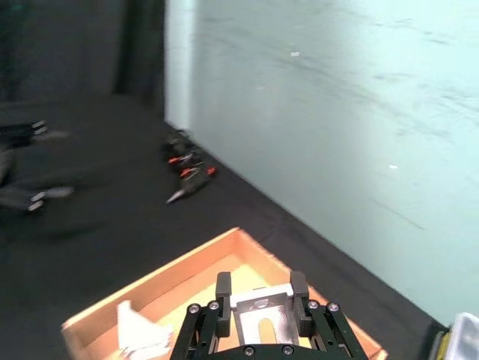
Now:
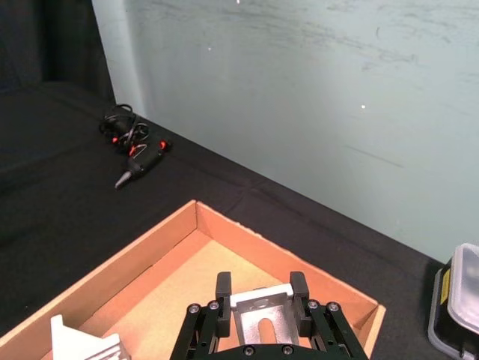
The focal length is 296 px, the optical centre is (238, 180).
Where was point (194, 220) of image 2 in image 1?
[233, 245]
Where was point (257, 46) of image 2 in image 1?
[304, 95]
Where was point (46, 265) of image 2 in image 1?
[109, 259]
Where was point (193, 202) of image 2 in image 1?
[236, 229]
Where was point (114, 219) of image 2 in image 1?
[165, 230]
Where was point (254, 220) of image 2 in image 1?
[282, 254]
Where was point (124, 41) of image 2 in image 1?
[183, 66]
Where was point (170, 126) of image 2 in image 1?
[208, 147]
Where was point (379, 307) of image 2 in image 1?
[381, 352]
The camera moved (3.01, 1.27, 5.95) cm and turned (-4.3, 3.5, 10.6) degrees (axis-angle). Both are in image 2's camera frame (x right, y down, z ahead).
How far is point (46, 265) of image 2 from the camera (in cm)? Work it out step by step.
In image 1: (109, 259)
Lens distortion: small
Corrected for the turn = (109, 259) rotated by (4.3, -3.5, -10.6) degrees = (105, 262)
Disparity in x = 105 - 46 = 59 px
Pixels from centre = 105 - 238 = -133 px
Depth = (focal length · move right - pixels from centre · move ahead) / disparity = (296 · 3.01 - (-133) · 5.95) / 59 = (890.96 - (-791.35)) / 59 = 1682.31 / 59 = 28.5 cm
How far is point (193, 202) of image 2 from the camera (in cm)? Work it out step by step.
In image 1: (236, 229)
Lens distortion: small
Corrected for the turn = (236, 229) rotated by (4.3, -3.5, -10.6) degrees = (225, 208)
Disparity in x = 225 - 193 = 32 px
Pixels from centre = 225 - 238 = -13 px
Depth = (focal length · move right - pixels from centre · move ahead) / disparity = (296 · 3.01 - (-13) · 5.95) / 32 = (890.96 - (-77.35)) / 32 = 968.31 / 32 = 30.3 cm
